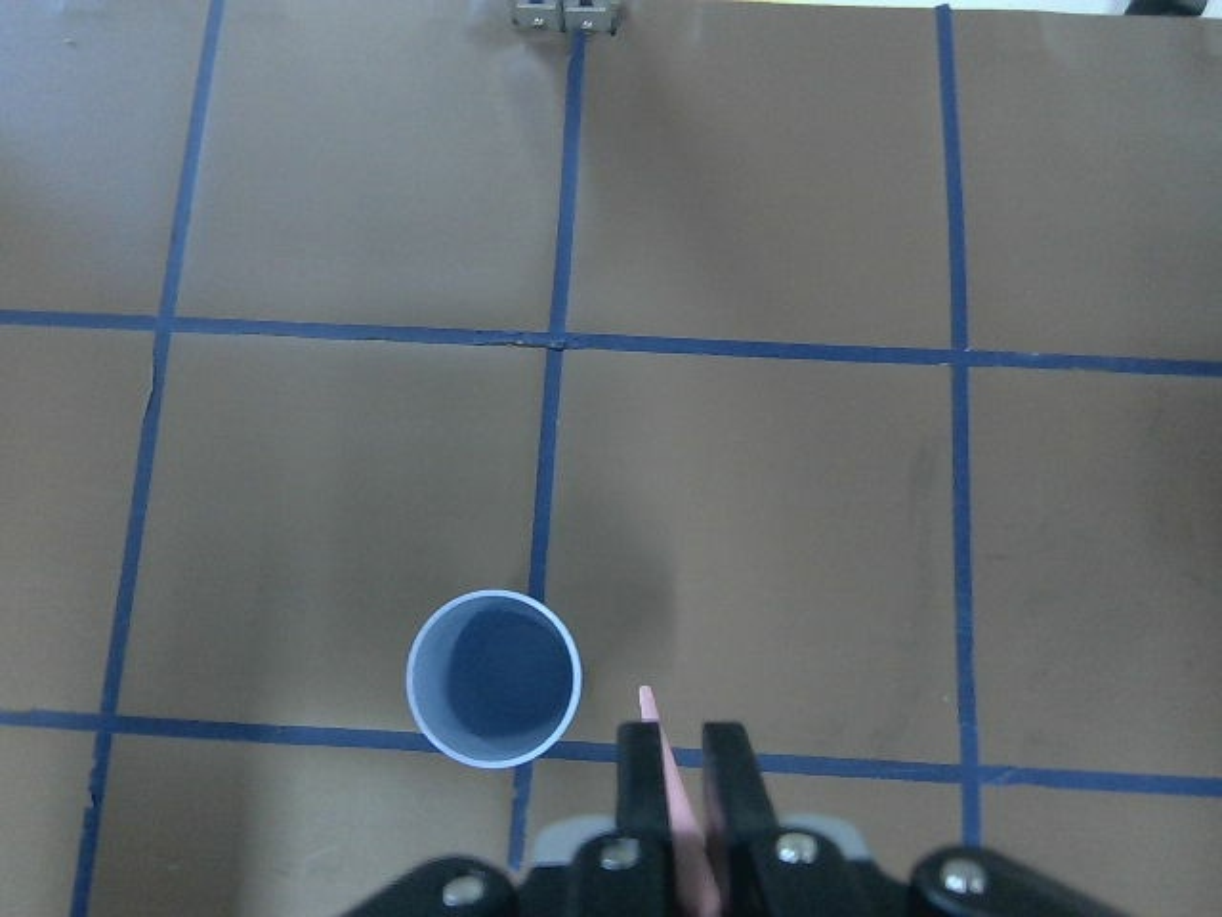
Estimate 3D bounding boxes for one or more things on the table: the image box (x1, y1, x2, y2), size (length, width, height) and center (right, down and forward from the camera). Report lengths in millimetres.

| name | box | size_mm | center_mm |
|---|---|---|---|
| white cup | [405, 590, 582, 768] | [79, 71, 96] | [-56, 111, 458] |

